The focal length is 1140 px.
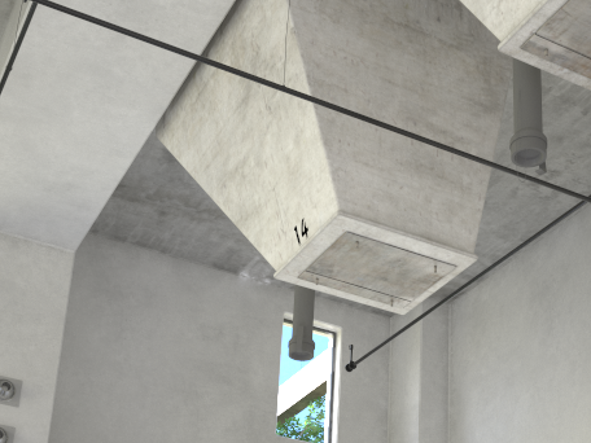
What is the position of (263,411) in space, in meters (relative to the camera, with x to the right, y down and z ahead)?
(-0.41, 2.37, 14.23)

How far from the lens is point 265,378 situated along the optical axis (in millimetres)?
14453

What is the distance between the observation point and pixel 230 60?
390 inches

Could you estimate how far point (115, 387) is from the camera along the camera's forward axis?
1351 cm

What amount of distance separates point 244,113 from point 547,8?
361 centimetres

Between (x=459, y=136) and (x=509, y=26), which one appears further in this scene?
(x=459, y=136)

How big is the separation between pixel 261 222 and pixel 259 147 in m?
0.59

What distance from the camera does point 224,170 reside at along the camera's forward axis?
10029 millimetres

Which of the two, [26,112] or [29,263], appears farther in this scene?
[29,263]

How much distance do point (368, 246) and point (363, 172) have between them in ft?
1.78

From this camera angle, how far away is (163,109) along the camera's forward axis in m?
10.8

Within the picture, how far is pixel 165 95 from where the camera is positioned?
10.7m

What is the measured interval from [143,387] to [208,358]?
0.97 m

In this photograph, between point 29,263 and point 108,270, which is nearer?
point 29,263

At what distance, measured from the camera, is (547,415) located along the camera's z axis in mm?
12506

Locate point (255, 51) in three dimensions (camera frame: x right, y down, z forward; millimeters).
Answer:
(-302, -1325, 9505)

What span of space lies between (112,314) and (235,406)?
1.86 m

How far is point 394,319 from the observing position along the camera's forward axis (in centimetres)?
1567

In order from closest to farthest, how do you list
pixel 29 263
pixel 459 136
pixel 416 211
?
pixel 416 211
pixel 459 136
pixel 29 263

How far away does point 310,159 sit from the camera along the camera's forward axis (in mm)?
8730

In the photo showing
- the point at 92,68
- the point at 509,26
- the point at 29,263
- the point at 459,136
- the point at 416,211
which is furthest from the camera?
the point at 29,263

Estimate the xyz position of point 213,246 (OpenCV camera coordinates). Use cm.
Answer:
(-102, 33, 1443)

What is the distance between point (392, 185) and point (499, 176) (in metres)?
4.30
